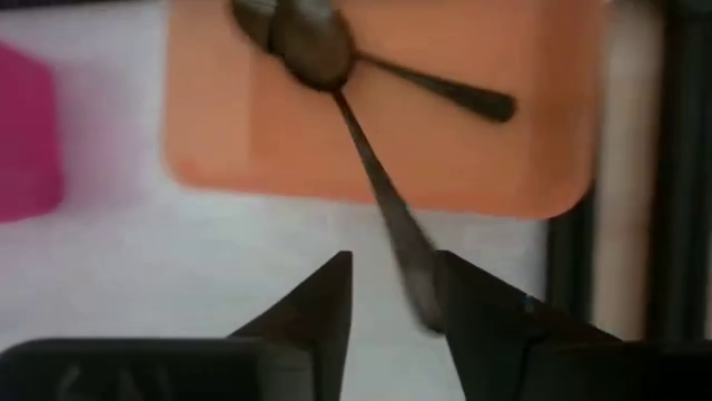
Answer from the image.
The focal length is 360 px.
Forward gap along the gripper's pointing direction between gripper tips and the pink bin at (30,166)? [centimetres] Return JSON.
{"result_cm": 12.7}
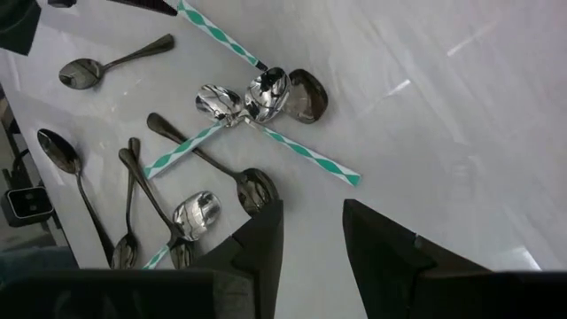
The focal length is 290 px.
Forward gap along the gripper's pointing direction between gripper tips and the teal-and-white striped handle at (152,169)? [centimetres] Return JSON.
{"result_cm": 20.0}
